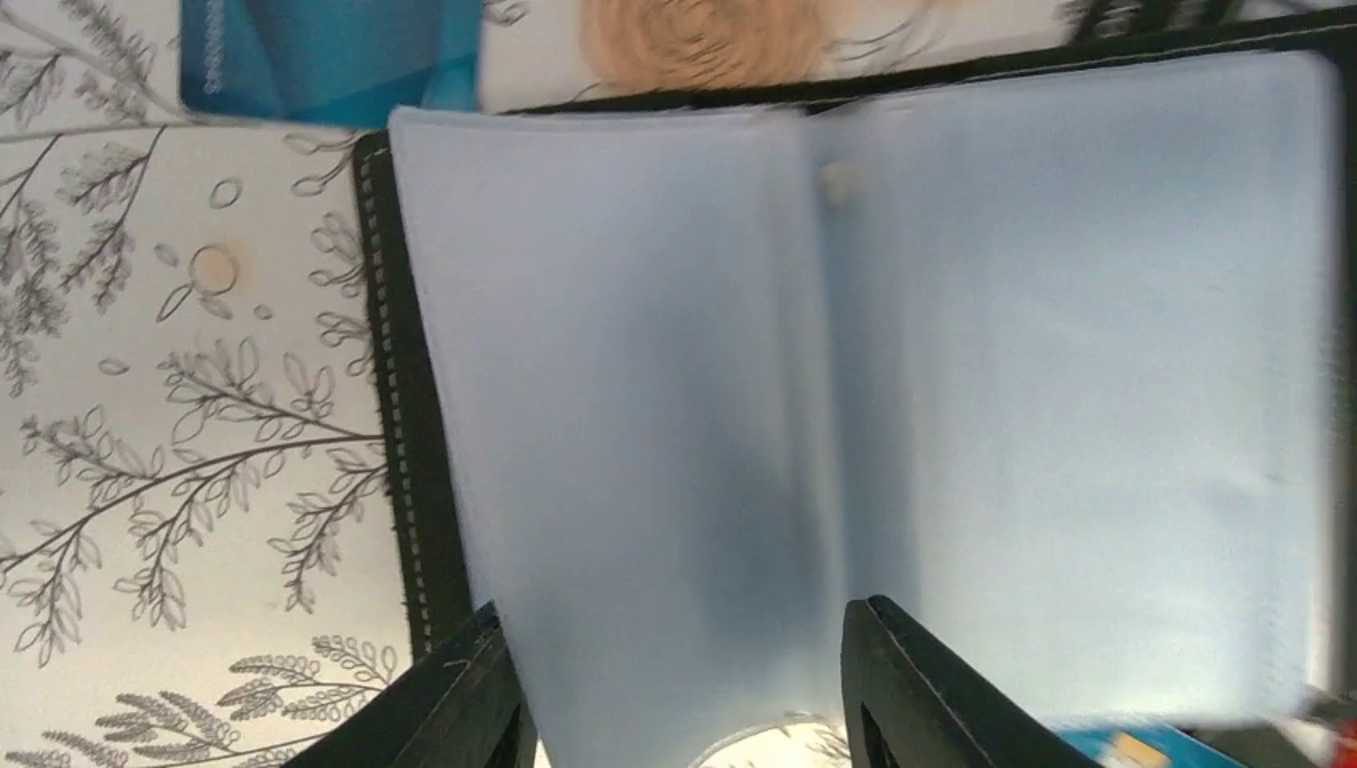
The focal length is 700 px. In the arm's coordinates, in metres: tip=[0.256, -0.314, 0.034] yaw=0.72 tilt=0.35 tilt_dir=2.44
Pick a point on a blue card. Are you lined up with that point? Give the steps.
Blue card: at (290, 60)
Going straight down, the gripper lands at: (699, 593)
Gap right in the image ≈ -0.070 m
Gap up in the image ≈ 0.088 m
Image right, in the arm's axes = (cos(yaw), sin(yaw)) = (cos(0.72), sin(0.72)) = (0.752, 0.659)
Image up, in the arm's axes = (-sin(yaw), cos(yaw)) = (-0.659, 0.752)
Move = gap right × image right + gap up × image up = -0.070 × (0.752, 0.659) + 0.088 × (-0.659, 0.752) = (-0.111, 0.020) m
Target = tip + move = (0.256, -0.314) + (-0.111, 0.020) = (0.145, -0.294) m
Length of the move = √((-0.111)² + 0.020²) = 0.113 m
Lined up (within 0.02 m)? 0.113 ≥ 0.02, so no
